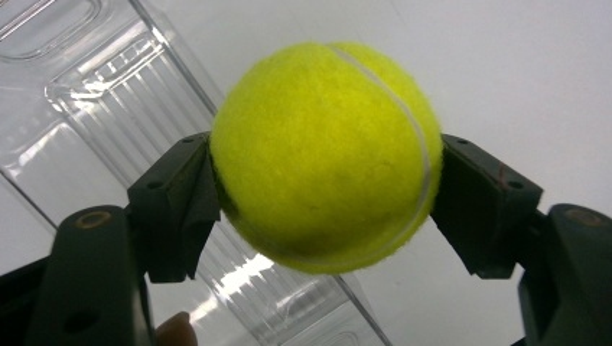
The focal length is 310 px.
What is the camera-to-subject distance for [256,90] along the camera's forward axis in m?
0.088

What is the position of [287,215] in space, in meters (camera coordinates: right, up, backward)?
(-0.004, -0.011, -0.083)

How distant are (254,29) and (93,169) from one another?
0.477ft

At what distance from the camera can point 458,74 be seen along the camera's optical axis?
8.75 inches

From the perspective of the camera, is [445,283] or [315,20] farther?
[445,283]

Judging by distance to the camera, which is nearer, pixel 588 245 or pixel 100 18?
pixel 588 245

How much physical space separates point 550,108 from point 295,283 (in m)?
0.234

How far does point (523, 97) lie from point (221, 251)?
0.251 metres

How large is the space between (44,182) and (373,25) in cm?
24.9

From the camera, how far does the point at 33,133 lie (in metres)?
0.205

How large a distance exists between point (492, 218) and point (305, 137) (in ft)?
0.167

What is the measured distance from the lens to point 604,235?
0.064m

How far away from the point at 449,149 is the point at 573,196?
0.230 meters

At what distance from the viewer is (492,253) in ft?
0.259

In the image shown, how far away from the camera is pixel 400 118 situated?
0.266 ft

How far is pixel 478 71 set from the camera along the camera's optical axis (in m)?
0.223

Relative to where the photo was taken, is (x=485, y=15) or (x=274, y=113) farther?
(x=485, y=15)

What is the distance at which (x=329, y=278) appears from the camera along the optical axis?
243mm

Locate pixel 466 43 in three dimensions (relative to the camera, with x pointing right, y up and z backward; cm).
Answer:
(11.4, 9.1, -21.9)

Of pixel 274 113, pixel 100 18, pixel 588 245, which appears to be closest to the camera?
pixel 588 245

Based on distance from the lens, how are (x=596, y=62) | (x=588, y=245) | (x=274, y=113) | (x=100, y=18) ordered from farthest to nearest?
(x=596, y=62)
(x=100, y=18)
(x=274, y=113)
(x=588, y=245)

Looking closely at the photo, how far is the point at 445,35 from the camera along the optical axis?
0.710 ft

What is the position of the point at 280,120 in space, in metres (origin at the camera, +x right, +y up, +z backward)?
(-0.006, 0.014, -0.082)
